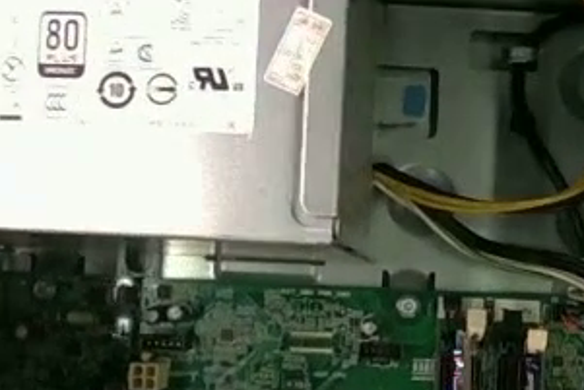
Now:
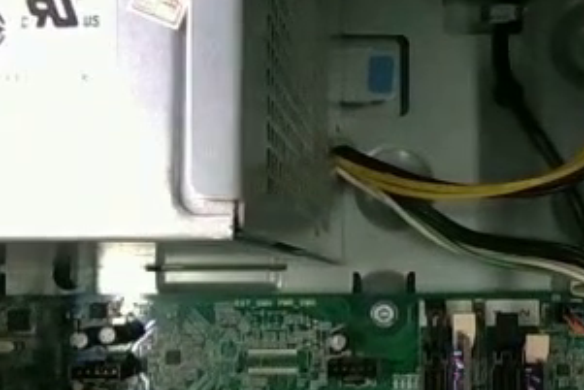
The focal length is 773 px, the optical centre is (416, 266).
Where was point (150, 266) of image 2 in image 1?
[209, 256]
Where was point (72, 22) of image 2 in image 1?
[224, 86]
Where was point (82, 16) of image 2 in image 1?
[232, 83]
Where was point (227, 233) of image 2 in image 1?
[327, 240]
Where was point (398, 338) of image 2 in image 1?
[419, 327]
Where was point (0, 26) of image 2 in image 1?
[174, 87]
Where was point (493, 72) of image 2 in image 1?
[511, 104]
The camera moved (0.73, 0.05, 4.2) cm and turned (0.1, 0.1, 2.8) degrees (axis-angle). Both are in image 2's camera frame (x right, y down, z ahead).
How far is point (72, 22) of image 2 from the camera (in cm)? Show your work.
Match in image 1: (224, 86)
Lens distortion: small
Without the rotation = (224, 86) rotated by (-0.1, -0.1, -2.8) degrees = (214, 97)
Shift in x = 214 - 72 = 142 px
Pixels from centre = 214 - 416 = -202 px
Depth = (focal length * move right - pixels from centre * move ahead) / shift = (773 * 0.73 - (-202) * 4.2) / 142 = (564.29 - (-848.4)) / 142 = 1412.69 / 142 = 9.9 cm
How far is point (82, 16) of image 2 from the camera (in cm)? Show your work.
Match in image 1: (232, 83)
Lens distortion: small
Without the rotation = (232, 83) rotated by (-0.1, -0.1, -2.8) degrees = (222, 94)
Shift in x = 222 - 82 = 140 px
Pixels from centre = 222 - 416 = -194 px
Depth = (focal length * move right - pixels from centre * move ahead) / shift = (773 * 0.73 - (-194) * 4.2) / 140 = (564.29 - (-814.8)) / 140 = 1379.09 / 140 = 9.9 cm
